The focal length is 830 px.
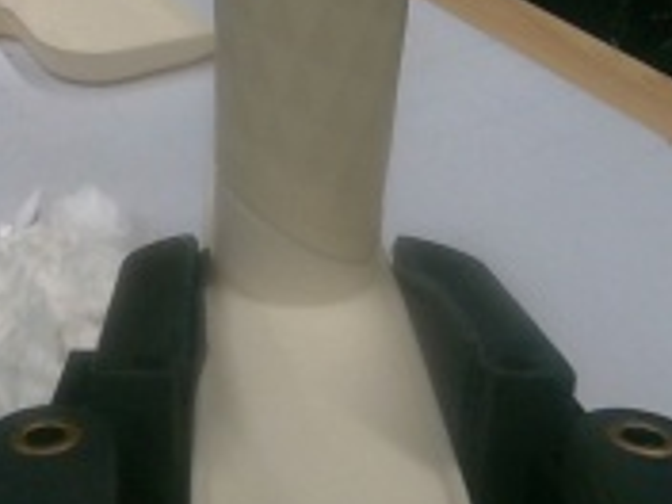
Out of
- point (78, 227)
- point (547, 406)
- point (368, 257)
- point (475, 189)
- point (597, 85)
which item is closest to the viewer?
point (547, 406)

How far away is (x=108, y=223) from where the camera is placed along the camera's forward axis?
309 millimetres

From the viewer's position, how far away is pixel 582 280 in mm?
350

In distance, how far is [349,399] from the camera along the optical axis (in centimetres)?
8.7

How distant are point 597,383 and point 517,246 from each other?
0.244ft

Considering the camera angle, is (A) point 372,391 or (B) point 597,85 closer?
(A) point 372,391

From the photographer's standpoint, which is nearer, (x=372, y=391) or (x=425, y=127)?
(x=372, y=391)

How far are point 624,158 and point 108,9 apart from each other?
0.288 metres

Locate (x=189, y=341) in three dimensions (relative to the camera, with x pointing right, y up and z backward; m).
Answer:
(-0.015, -0.009, -0.085)

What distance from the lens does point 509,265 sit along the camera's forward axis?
35.0cm

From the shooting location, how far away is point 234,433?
8.3 cm

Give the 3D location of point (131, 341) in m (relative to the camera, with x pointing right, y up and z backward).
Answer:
(-0.021, -0.009, -0.082)

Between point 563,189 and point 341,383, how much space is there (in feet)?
1.072

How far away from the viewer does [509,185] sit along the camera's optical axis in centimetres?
39.4

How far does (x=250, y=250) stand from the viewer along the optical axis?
97mm

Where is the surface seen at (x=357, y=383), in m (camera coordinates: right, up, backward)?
(0.002, -0.014, -0.089)

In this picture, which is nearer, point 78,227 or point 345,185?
point 345,185

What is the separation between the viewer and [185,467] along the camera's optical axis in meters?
0.079

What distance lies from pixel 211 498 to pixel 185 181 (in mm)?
293

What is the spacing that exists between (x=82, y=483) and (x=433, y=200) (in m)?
0.320

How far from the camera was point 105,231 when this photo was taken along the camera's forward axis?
307 mm

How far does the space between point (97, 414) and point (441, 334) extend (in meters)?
0.038

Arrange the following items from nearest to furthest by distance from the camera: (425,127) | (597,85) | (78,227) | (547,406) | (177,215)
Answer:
(547,406) → (78,227) → (177,215) → (425,127) → (597,85)
